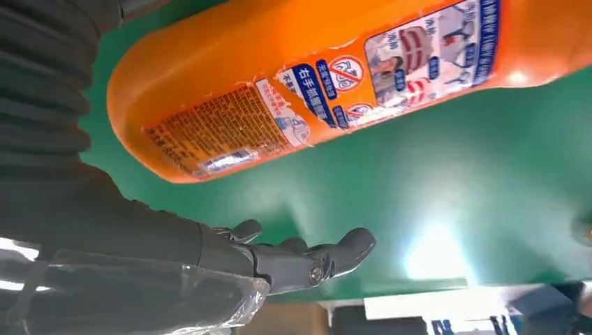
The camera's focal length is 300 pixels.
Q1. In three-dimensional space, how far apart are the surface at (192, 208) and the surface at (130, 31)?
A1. Around 21.9 cm.

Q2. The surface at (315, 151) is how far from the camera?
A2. Somewhere near 28.8 cm.

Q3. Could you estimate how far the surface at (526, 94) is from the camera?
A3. 23.6 cm.

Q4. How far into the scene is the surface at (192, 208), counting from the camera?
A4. Approximately 36.6 cm.

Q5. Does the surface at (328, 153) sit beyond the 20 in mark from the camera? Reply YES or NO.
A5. NO

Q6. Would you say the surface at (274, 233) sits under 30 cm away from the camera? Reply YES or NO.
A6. NO

